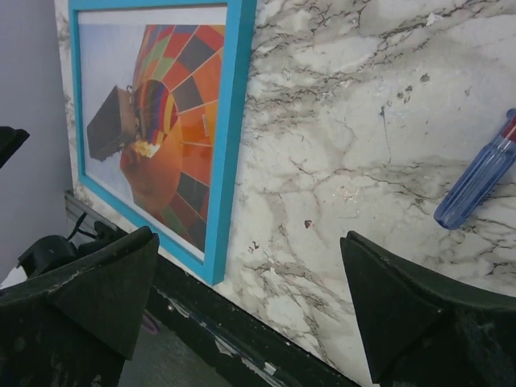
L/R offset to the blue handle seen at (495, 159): Right by 14.7 centimeters.
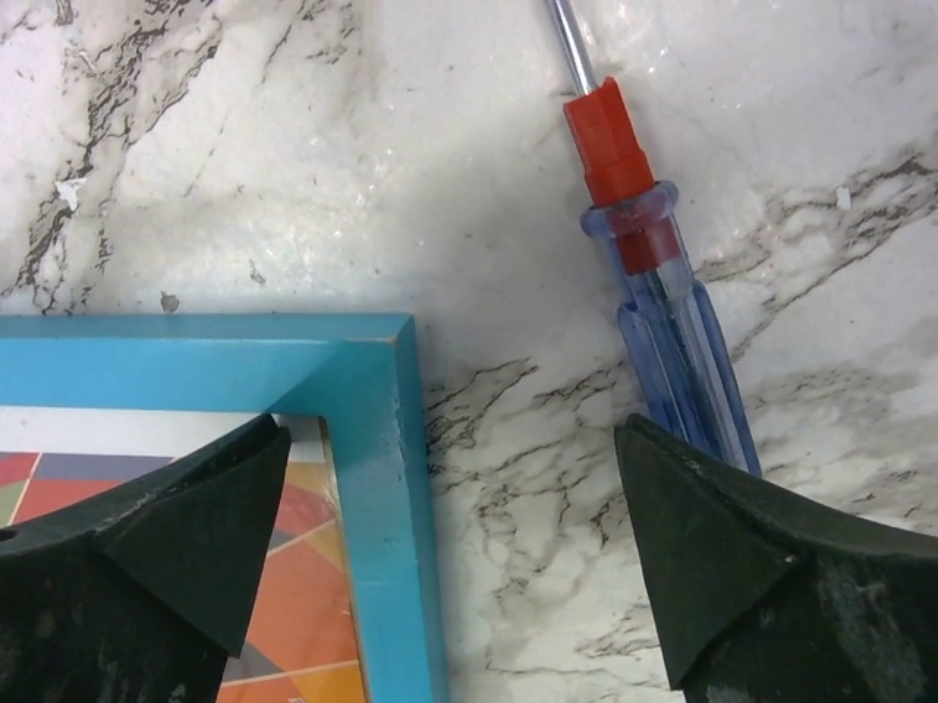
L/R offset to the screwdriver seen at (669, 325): Right by 5.1 centimeters.
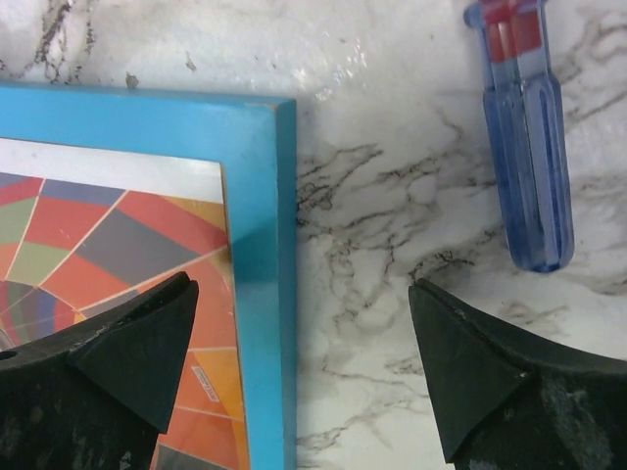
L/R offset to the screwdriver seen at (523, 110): Right by 6.4 centimeters.
